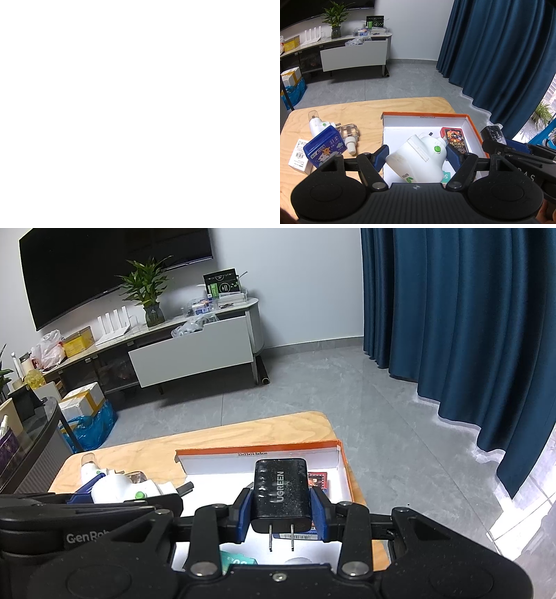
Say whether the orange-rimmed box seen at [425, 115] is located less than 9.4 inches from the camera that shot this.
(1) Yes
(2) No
2
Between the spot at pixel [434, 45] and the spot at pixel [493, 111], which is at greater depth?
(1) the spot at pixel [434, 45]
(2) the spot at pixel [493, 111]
1
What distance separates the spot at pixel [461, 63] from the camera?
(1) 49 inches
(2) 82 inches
1
